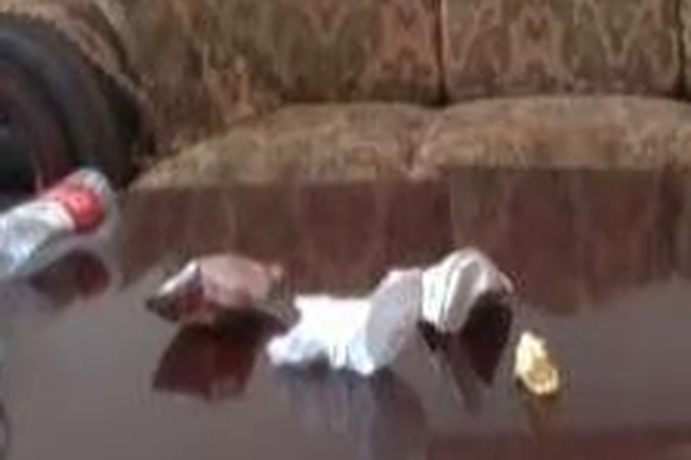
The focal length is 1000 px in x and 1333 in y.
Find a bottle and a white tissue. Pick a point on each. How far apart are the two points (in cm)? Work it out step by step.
Bottle: at (13, 239), depth ≈ 100.0 cm
White tissue: at (359, 338), depth ≈ 77.5 cm
Offset across the image ≈ 37.5 cm
Depth offset = 100.0 - 77.5 = 22.5 cm
Distance = √(offset across the image² + depth offset²) = √(37.5² + 22.5²) = 43.7 cm
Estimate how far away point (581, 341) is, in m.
0.82
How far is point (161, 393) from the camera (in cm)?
76.1
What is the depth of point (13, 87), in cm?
176.3
